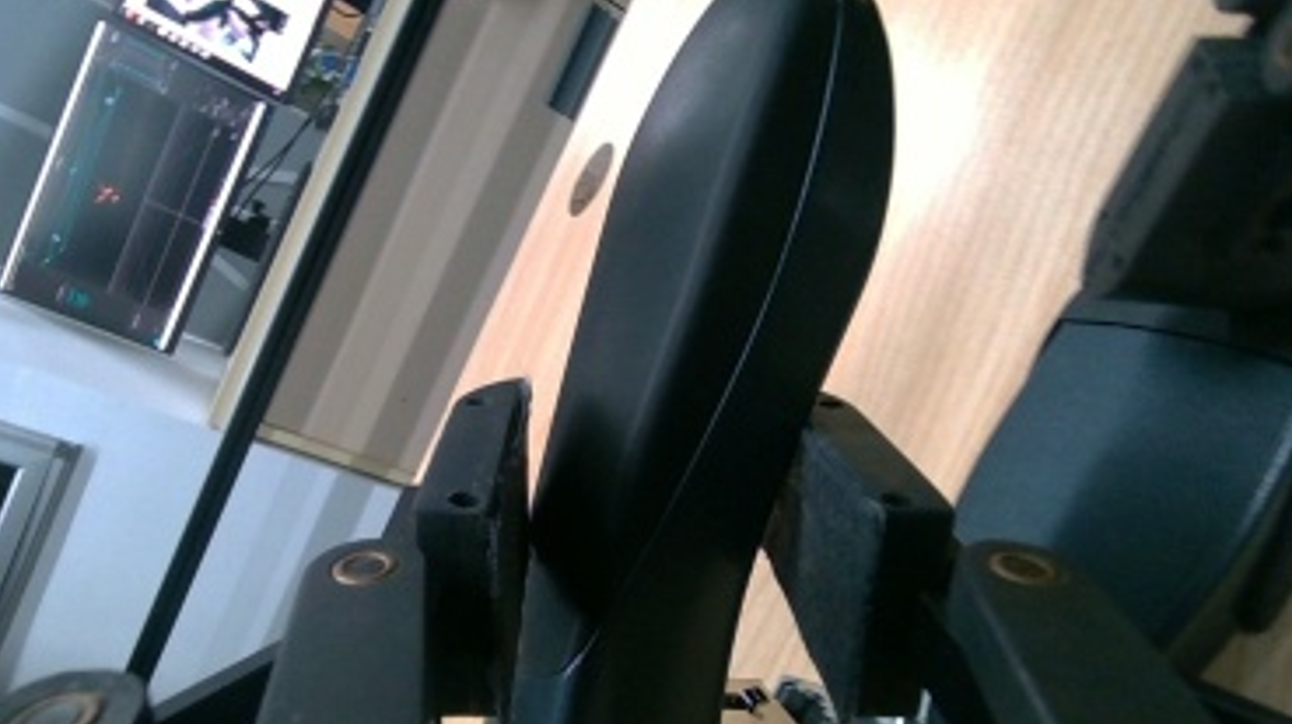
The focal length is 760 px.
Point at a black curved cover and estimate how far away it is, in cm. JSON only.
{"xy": [751, 197], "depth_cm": 7.6}
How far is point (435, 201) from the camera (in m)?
1.509
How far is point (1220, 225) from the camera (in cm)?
10.8
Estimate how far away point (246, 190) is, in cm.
182.3
